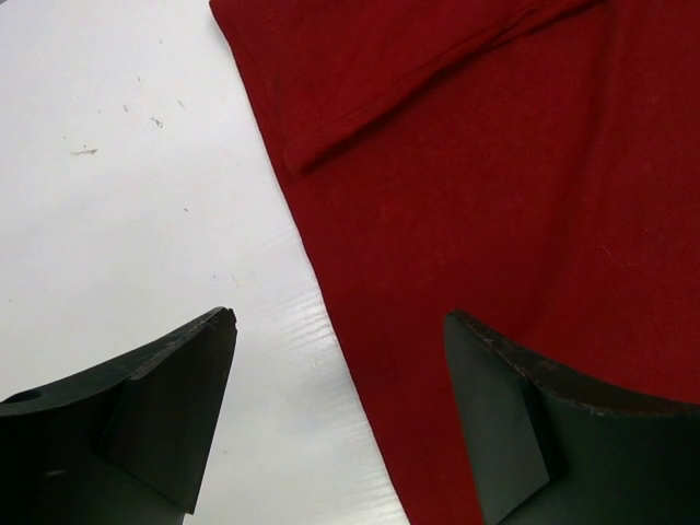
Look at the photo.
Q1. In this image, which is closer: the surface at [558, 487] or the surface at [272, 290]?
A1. surface at [558, 487]

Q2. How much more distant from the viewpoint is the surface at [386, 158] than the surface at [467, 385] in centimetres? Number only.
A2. 11.7

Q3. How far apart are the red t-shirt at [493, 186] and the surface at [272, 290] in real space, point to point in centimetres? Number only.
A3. 13.4

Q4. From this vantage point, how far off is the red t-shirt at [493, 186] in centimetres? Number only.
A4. 22.1

